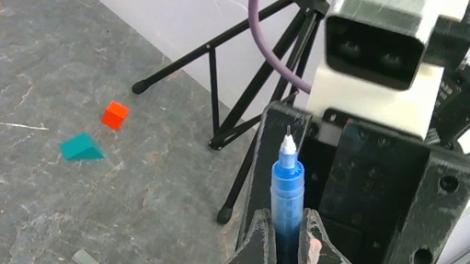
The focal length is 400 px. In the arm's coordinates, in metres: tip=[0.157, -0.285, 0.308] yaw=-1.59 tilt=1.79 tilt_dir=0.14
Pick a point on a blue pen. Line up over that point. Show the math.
Blue pen: pixel (287, 186)
Spot straight below the gripper: below the image
Offset right in the image ≈ -0.017 m
Offset up in the image ≈ -0.018 m, ignoring height (the point only appears above the landing spot because of the viewpoint)
Image right, in the arm's axes = (cos(yaw), sin(yaw)) = (cos(-1.59), sin(-1.59)) = (-0.019, -1.000)
Image up, in the arm's axes = (-sin(yaw), cos(yaw)) = (1.000, -0.019)
Move = offset right × image right + offset up × image up = -0.017 × (-0.019, -1.000) + (-0.018) × (1.000, -0.019) = (-0.018, 0.017) m
Goal = tip + move = (0.157, -0.285) + (-0.018, 0.017) = (0.139, -0.268) m
Distance to move = √((-0.018)² + 0.017²) = 0.025 m
Lined up before moving (within 0.02 m)? 0.025 ≥ 0.02, so no
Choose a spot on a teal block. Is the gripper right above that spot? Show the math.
Teal block: pixel (78, 149)
Spot straight below the gripper: below the image
Offset right in the image ≈ -0.130 m
Offset up in the image ≈ 0.298 m
Image right, in the arm's axes = (cos(yaw), sin(yaw)) = (cos(-1.59), sin(-1.59)) = (-0.019, -1.000)
Image up, in the arm's axes = (-sin(yaw), cos(yaw)) = (1.000, -0.019)
Move = offset right × image right + offset up × image up = -0.130 × (-0.019, -1.000) + 0.298 × (1.000, -0.019) = (0.300, 0.124) m
Goal = tip + move = (0.157, -0.285) + (0.300, 0.124) = (0.457, -0.161) m
Distance to move = √(0.300² + 0.124²) = 0.325 m
Lined up (within 0.02 m)? 0.325 ≥ 0.02, so no
